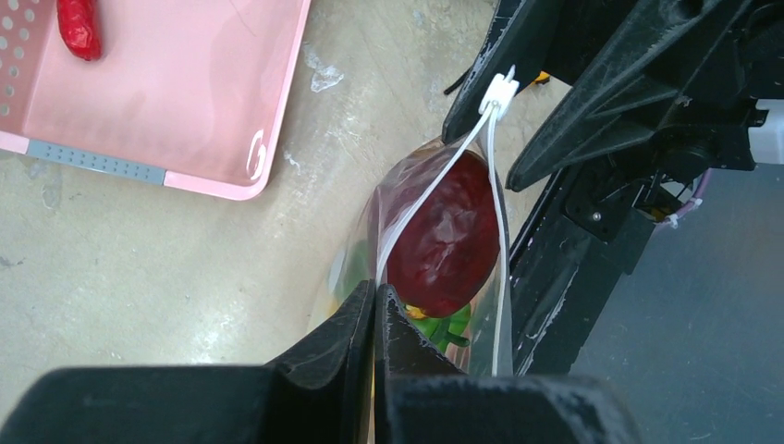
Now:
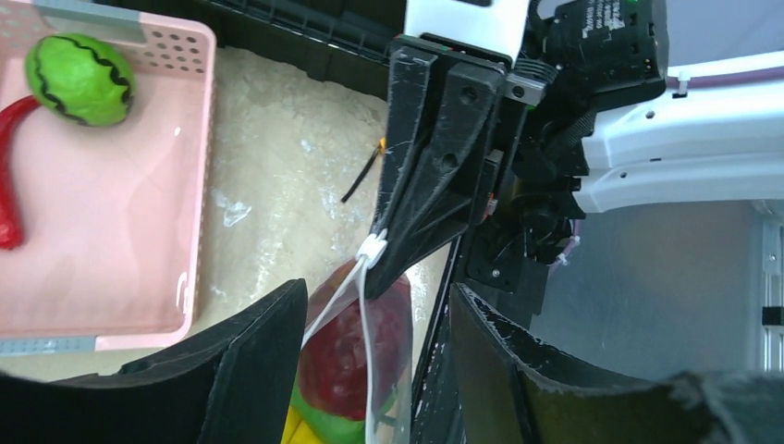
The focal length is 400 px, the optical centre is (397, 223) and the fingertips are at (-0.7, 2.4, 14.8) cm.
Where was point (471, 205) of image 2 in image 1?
[673, 100]
